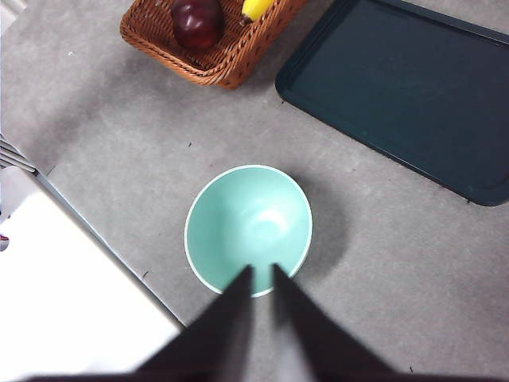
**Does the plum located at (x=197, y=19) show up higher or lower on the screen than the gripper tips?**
Higher.

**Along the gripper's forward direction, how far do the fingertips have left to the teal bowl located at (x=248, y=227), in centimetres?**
~22.3 cm.

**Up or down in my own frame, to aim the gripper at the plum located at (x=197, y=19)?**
Up.

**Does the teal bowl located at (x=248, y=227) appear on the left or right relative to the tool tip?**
Left.

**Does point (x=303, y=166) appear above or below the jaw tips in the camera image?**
Above.

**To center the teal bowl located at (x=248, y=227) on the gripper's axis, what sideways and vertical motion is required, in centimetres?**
Left by 1.3 cm / down by 9.6 cm.

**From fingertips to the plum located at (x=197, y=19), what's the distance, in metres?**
~0.385 m.

